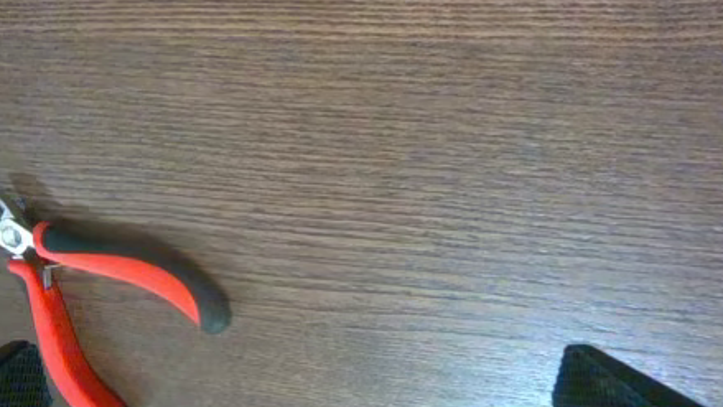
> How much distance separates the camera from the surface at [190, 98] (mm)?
188 millimeters.
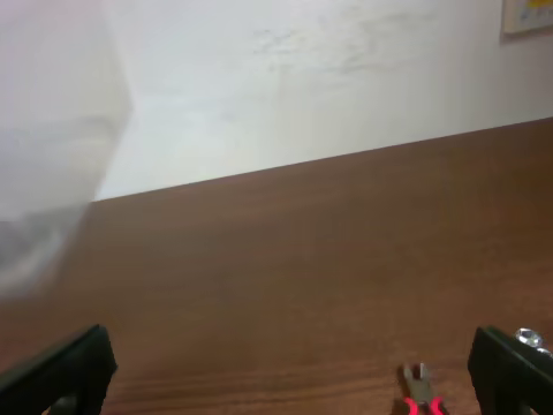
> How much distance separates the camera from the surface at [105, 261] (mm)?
469 millimeters.
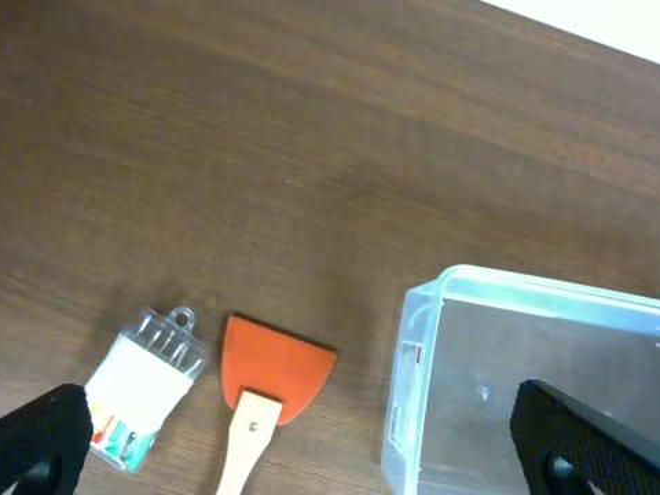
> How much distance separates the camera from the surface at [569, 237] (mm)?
443 millimeters.
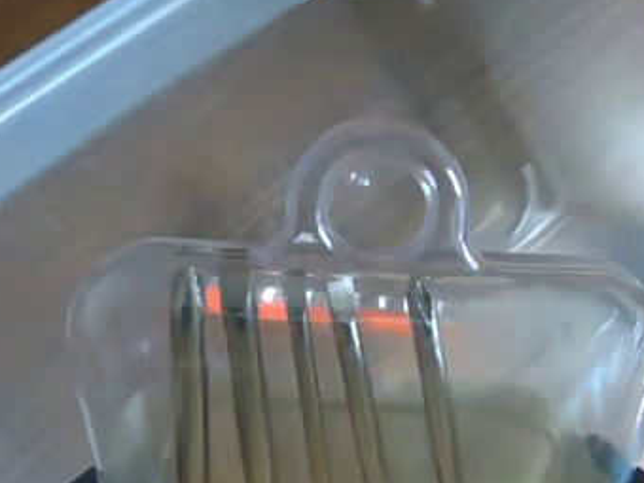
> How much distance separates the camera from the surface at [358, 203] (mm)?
286 millimeters.
